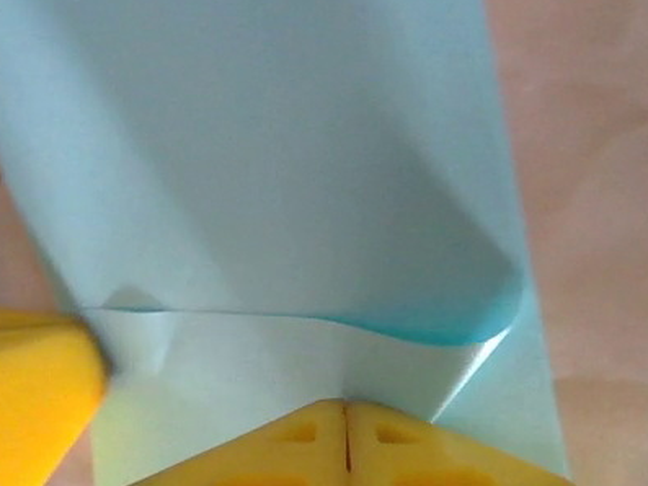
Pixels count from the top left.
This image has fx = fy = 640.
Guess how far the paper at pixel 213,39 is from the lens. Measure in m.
0.083

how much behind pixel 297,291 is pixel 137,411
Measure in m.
0.039

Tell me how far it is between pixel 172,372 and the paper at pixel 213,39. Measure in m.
0.062

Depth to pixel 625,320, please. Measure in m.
0.067

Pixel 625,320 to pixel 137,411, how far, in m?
0.096

